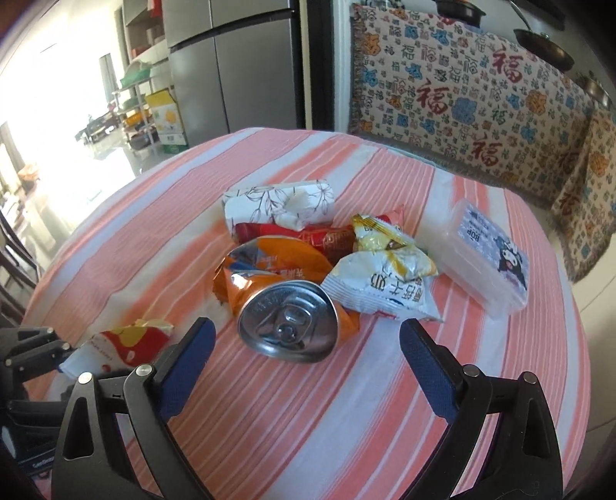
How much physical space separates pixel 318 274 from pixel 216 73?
45.78 inches

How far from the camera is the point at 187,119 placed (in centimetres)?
109.7

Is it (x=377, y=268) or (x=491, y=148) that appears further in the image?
(x=491, y=148)

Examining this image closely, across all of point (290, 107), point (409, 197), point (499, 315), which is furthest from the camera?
point (290, 107)

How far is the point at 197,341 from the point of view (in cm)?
8.8

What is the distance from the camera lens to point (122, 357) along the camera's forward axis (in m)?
0.102

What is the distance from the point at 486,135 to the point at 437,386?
88.4 centimetres

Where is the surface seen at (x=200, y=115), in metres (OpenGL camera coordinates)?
(-0.574, 0.756, -1.035)

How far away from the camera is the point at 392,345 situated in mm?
132

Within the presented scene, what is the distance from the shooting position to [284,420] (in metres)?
0.105

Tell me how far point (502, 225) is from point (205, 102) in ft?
4.268

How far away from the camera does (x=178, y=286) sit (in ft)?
0.540

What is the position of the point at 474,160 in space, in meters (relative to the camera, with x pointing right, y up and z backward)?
(0.614, 0.344, -0.658)

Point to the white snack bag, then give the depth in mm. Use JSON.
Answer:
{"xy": [385, 285], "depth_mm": 110}

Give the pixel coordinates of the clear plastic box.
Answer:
(487, 256)

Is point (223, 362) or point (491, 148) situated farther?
point (491, 148)

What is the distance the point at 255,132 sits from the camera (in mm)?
338

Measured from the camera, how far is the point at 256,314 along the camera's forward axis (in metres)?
0.108

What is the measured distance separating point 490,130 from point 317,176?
0.761 metres
